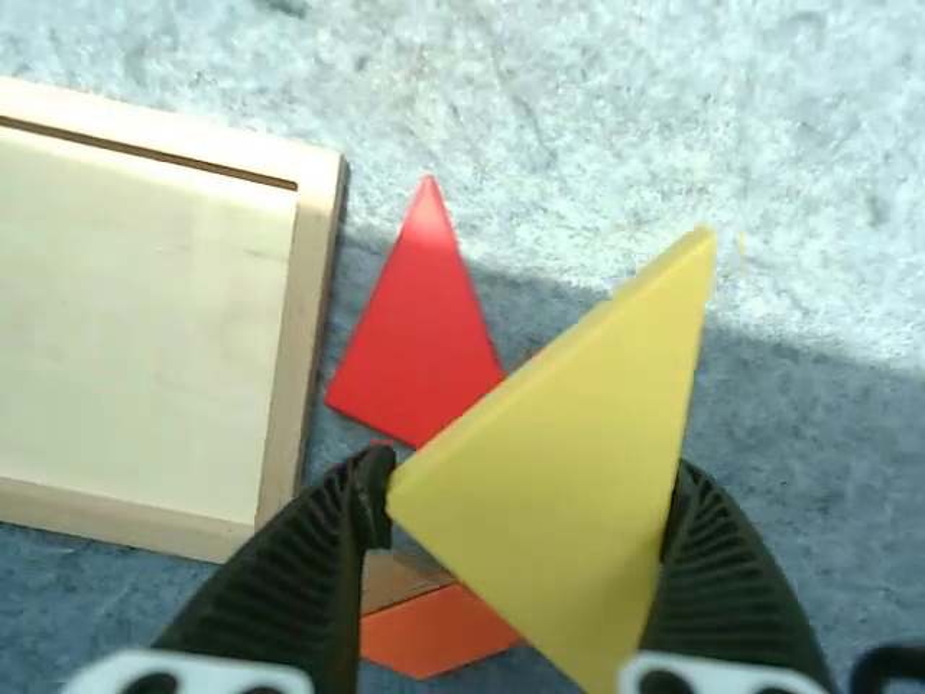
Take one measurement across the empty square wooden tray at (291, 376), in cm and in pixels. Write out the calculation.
Actual size: about 11.9 cm
Opposite edges: (107, 541), (177, 115)
Size in the image = sqrt((177 - 107)^2 + (541 - 115)^2) = 432 px
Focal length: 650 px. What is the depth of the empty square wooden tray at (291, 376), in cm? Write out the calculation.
Depth = focal length * actual size / size in the image = 650 * 11.9 / 432 = 17.9 cm
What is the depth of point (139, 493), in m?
0.189
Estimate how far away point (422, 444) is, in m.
0.178
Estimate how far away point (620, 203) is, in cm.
17.3
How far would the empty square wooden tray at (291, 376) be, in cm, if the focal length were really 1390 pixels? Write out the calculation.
Depth = focal length * actual size / size in the image = 1390 * 11.9 / 432 = 38.3 cm
